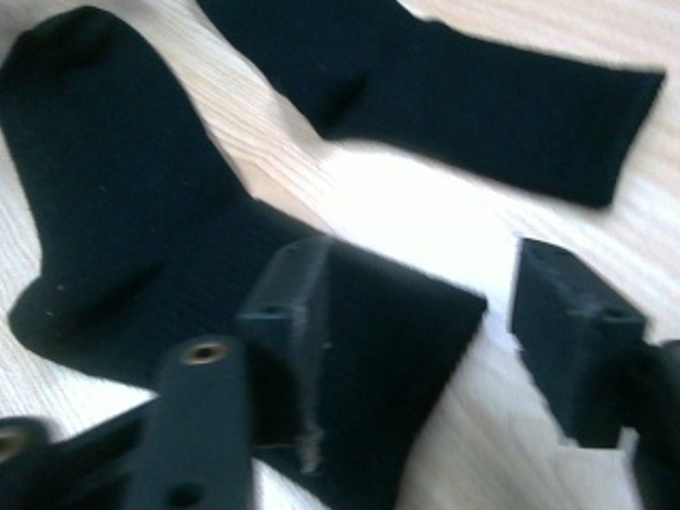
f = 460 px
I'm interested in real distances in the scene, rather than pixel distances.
- Say how far the point at [302, 183] is from the point at [145, 156].
- 7.1 cm
- Looking at this photo, what's the depth of the point at [302, 183]?
- 18.6 cm
- Work out how far the point at [574, 270] is from the camera's viewpoint.
- 8.2 cm
- Measure the point at [302, 22] to the point at [574, 270], straight line.
- 20.8 cm
- Quick one: depth of the point at [455, 298]?
- 14.5 cm
- Please identify which of the point at [302, 22] and the point at [209, 175] is nearest the camera.
- the point at [209, 175]
- Please report the distance between the lens and the point at [398, 428].
- 12.3 cm
